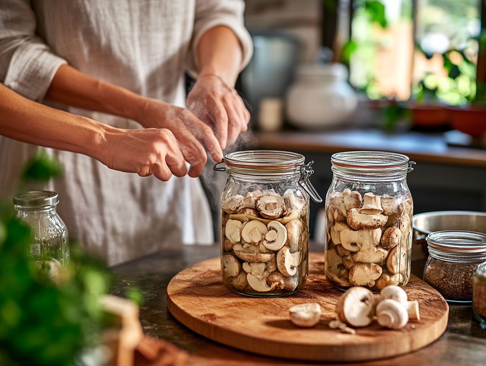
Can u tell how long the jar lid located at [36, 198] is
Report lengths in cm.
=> Looks like 5.9 cm.
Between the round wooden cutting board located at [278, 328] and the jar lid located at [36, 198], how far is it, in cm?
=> About 35.9 cm, straight-line.
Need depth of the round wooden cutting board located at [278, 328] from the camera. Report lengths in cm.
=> I'd say 100.1 cm.
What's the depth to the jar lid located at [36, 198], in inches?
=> Estimated at 43.6 in.
